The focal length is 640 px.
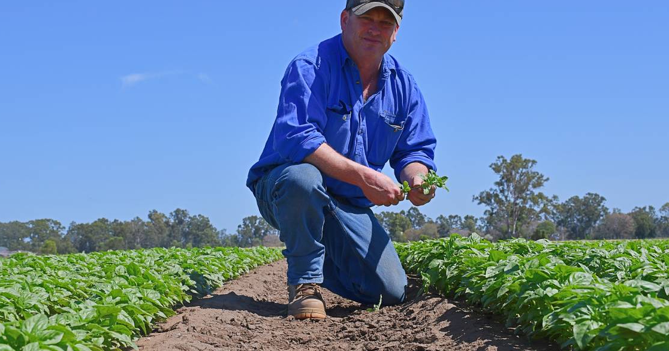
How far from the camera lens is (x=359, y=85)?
4772mm

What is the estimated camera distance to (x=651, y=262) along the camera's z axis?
403 cm

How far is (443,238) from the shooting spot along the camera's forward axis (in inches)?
251

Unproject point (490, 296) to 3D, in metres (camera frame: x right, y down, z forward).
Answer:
(0.88, 0.68, 3.60)

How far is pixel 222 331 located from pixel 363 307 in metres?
1.39

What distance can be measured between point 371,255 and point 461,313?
1.09 meters

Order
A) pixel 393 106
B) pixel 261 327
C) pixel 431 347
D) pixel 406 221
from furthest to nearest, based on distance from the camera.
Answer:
1. pixel 406 221
2. pixel 393 106
3. pixel 261 327
4. pixel 431 347

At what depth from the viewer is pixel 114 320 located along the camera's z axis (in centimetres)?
319

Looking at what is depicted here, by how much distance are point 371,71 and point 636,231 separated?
69245 millimetres

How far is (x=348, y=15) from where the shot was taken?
4.73 metres

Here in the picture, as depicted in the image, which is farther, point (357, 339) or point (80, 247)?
point (80, 247)

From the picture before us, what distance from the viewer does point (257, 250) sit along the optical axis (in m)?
13.0

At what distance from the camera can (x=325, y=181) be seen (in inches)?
182

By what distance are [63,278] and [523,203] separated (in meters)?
58.8

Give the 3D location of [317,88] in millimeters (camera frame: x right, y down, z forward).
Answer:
(-122, -624, 4544)

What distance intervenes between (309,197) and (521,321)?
1.69 m

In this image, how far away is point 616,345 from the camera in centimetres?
215

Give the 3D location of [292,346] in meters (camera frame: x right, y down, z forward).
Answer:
(-0.24, 0.98, 3.65)

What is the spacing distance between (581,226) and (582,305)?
263 feet

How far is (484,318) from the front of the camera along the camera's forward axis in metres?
3.64

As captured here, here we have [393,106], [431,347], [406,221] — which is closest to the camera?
[431,347]

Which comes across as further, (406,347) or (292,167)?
(292,167)

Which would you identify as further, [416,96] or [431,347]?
[416,96]
